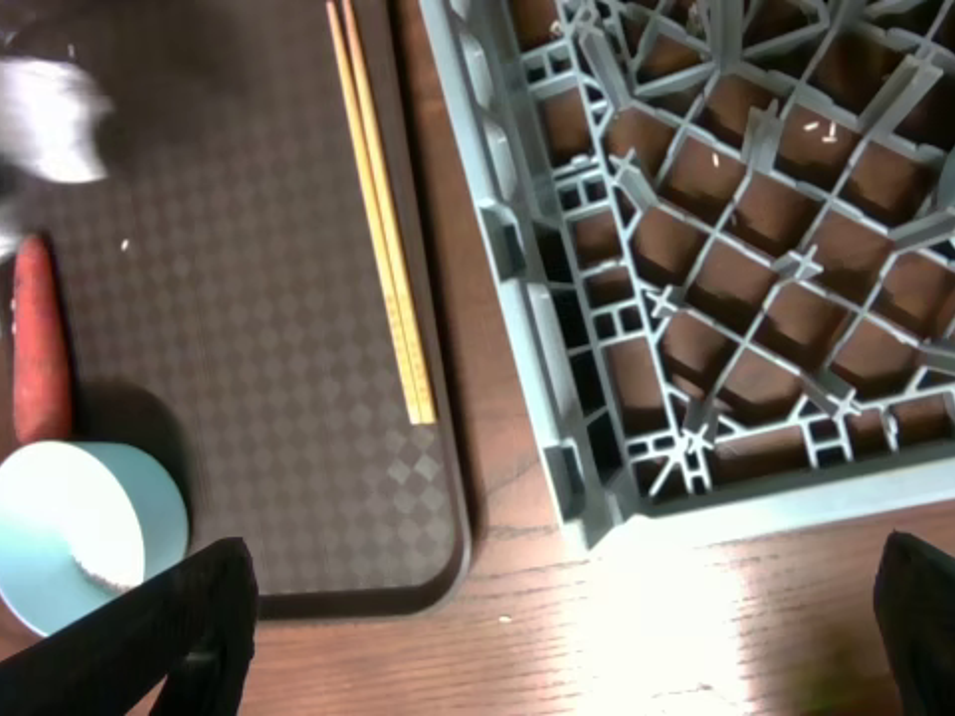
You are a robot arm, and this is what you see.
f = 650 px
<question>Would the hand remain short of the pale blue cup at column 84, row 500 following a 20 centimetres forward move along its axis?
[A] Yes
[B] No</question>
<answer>A</answer>
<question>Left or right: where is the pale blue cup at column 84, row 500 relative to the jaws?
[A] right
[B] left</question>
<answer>B</answer>
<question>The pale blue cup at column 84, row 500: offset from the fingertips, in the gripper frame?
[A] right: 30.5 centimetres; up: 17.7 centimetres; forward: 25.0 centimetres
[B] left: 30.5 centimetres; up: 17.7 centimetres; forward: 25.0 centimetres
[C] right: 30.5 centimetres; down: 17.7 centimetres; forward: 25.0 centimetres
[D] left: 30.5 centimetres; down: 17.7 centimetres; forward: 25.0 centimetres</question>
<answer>D</answer>
